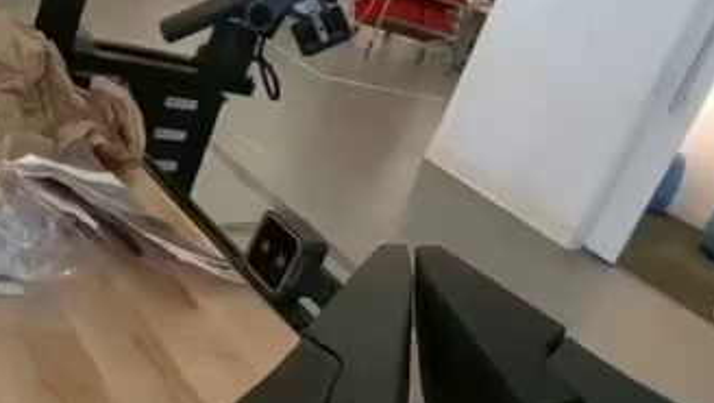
**Question:** Estimate the distance from the camera to pixel (466, 173).
1. 1716.8 centimetres
2. 375.3 centimetres
3. 802.7 centimetres
4. 3671.8 centimetres
**Answer:** 2

**Question:** Estimate the distance from the camera to pixel (118, 229).
1. 48.0 centimetres
2. 29.7 centimetres
**Answer:** 1

**Question:** Estimate the distance from the camera to pixel (59, 231).
1. 43.7 centimetres
2. 25.3 centimetres
**Answer:** 1

**Question:** Estimate the distance from the camera to pixel (48, 75).
1. 63.4 centimetres
2. 149.4 centimetres
3. 41.3 centimetres
4. 97.3 centimetres
**Answer:** 1

**Question:** Estimate the distance from the camera to pixel (586, 221).
1. 349.8 centimetres
2. 738.3 centimetres
**Answer:** 1

**Question:** Estimate the distance from the camera to pixel (262, 295).
1. 48.9 centimetres
2. 133.9 centimetres
3. 81.0 centimetres
4. 221.6 centimetres
**Answer:** 1

**Question:** How far does the camera sit from pixel (201, 303)?
1. 45.5 centimetres
2. 138.2 centimetres
3. 79.3 centimetres
4. 26.1 centimetres
**Answer:** 1

**Question:** how far apart pixel (48, 75) and pixel (201, 303)
1. 135.1 centimetres
2. 65.1 centimetres
3. 31.4 centimetres
**Answer:** 3

